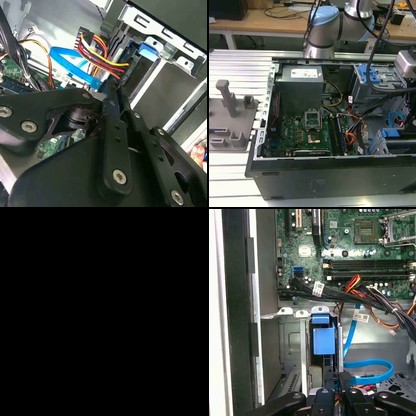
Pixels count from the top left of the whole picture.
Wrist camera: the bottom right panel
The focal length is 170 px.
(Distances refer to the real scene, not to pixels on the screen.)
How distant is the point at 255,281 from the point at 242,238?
38 millimetres

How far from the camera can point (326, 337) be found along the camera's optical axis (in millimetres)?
167

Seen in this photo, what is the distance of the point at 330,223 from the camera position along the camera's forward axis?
29.9 centimetres

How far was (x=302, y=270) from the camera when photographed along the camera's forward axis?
29.8 cm

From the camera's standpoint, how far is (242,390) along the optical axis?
0.157 meters

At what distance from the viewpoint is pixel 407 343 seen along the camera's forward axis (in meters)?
0.314

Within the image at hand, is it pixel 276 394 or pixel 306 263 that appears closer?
pixel 276 394

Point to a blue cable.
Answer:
[370,380]

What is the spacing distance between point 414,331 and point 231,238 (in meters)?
0.233

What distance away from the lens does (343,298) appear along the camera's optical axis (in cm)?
23.4

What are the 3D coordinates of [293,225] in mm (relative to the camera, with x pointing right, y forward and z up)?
(-31, 292, 147)

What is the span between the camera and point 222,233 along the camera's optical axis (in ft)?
0.500

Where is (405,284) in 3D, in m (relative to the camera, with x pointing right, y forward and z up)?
(0.167, 0.294, 0.051)

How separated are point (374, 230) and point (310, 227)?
11.2 cm

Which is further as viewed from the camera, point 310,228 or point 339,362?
point 310,228

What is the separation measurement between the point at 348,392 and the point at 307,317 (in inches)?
3.13

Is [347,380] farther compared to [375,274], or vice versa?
[375,274]

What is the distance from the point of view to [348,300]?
238 mm
